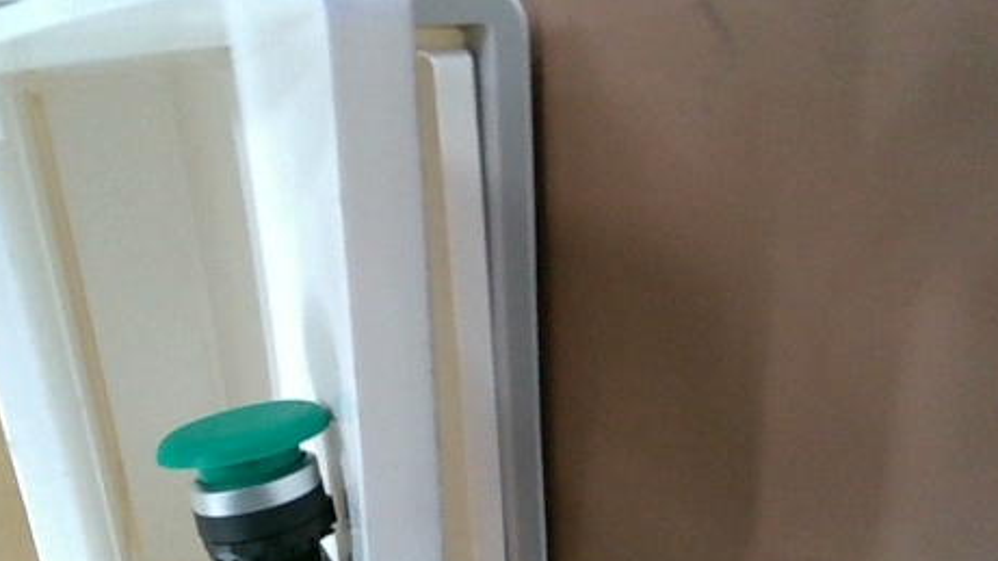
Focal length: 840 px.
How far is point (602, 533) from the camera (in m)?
0.27
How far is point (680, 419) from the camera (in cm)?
21.8
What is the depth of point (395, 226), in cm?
11.1
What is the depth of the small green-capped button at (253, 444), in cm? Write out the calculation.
Physical span ≈ 3.2 cm
Edge pixels: (161, 463), (320, 431)
Span in pixels = √((320 − 161)² + (463 − 431)²) = 162 px
Depth = focal length × physical span / span in pixels = 840 × 3.2 / 162 = 16.6 cm
